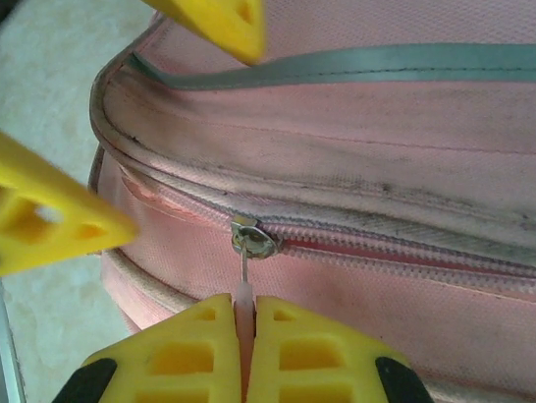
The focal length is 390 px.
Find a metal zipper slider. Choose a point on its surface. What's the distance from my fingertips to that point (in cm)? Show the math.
Where the fingertips would meet: pixel (242, 312), depth ≈ 9.4 cm
Metal zipper slider: pixel (261, 246), depth ≈ 10.8 cm
Forward = object depth - fingertip depth = 10.8 - 9.4 = 1.4 cm
Right of the fingertips ≈ 0.5 cm
Down from the fingertips ≈ -1.3 cm
Straight-line distance = √(forward² + right² + down²) = √(1.4² + 0.5² + (-1.3)²) = 2.0 cm
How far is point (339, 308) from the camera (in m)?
0.104
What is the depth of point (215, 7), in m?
0.104
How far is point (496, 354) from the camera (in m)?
0.089
